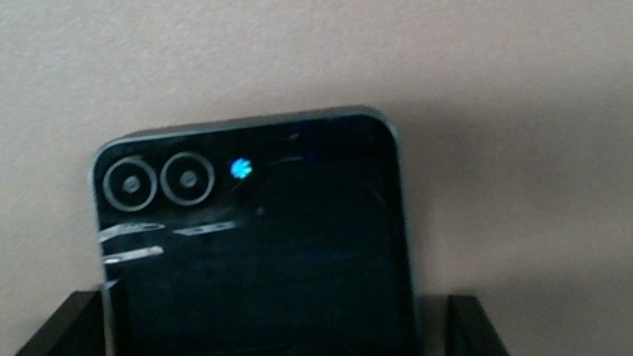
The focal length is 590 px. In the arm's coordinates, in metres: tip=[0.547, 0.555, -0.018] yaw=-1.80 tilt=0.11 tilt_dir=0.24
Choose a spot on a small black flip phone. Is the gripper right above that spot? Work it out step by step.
Small black flip phone: at (256, 293)
Where the gripper would land: (280, 309)
Error right in the picture ≈ -0.002 m
Error up in the picture ≈ 0.016 m
Picture right, in the arm's axes = (cos(yaw), sin(yaw)) = (cos(-1.80), sin(-1.80)) = (-0.227, -0.974)
Picture up, in the arm's axes = (-sin(yaw), cos(yaw)) = (0.974, -0.227)
Move = error right × picture right + error up × picture up = -0.002 × (-0.227, -0.974) + 0.016 × (0.974, -0.227) = (0.016, -0.002) m
Goal = tip + move = (0.547, 0.555) + (0.016, -0.002) = (0.563, 0.553) m
Length of the move = √(0.016² + (-0.002)²) = 0.016 m
Lined up (within 0.02 m)? 0.016 < 0.02, so yes
